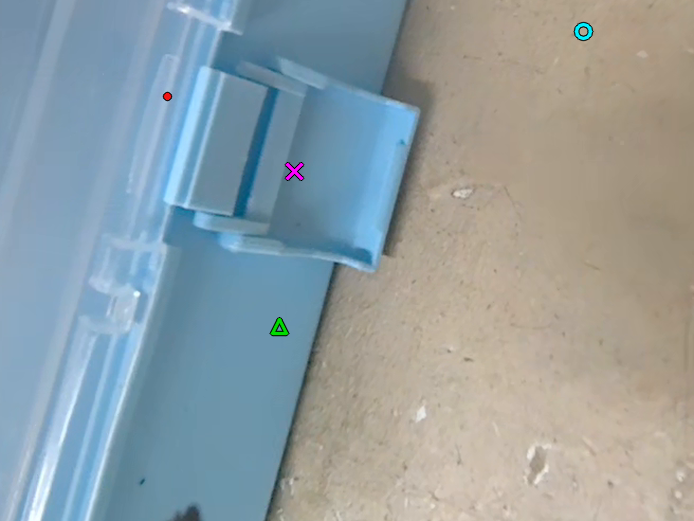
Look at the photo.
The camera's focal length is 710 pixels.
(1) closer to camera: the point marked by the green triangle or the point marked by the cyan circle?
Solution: point marked by the cyan circle
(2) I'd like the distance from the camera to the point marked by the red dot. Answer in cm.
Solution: 16.1
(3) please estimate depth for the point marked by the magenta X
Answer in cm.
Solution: 19.4
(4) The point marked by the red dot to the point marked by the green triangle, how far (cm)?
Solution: 8.3
